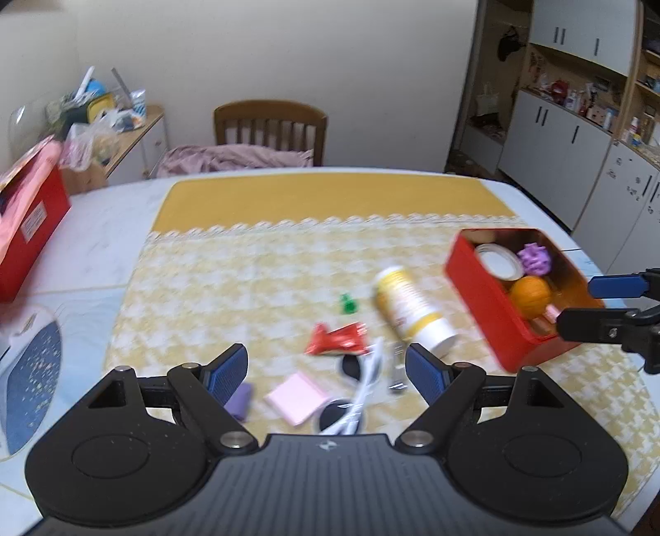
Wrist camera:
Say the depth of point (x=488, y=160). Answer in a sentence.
Point (x=488, y=160) sits 100.8 in from the camera.

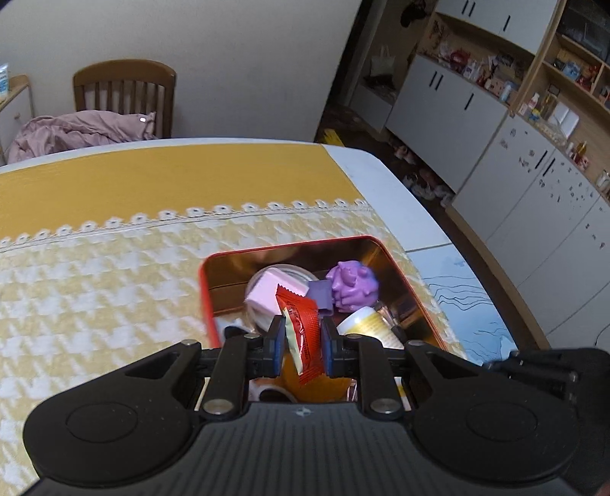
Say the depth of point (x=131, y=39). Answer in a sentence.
Point (x=131, y=39) sits 25.4 in from the camera.

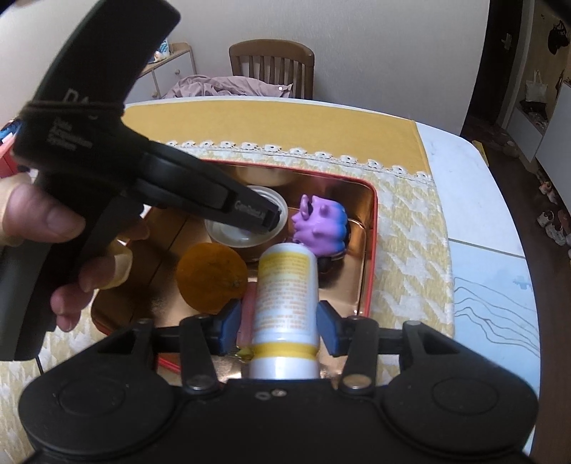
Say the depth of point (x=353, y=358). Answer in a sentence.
Point (x=353, y=358) sits 2.7 in from the camera.

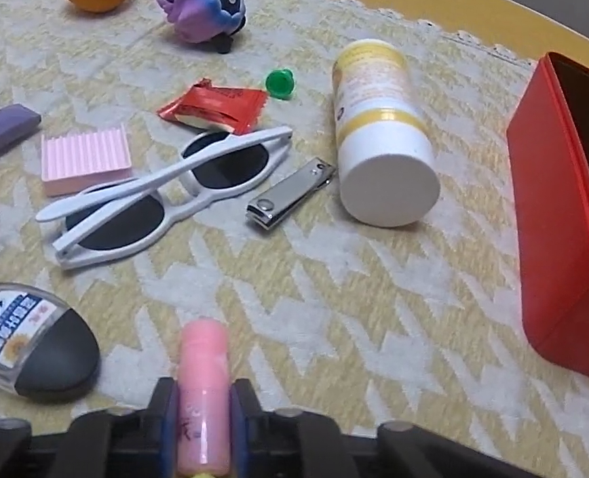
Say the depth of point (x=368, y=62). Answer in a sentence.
Point (x=368, y=62) sits 10.0 in from the camera.

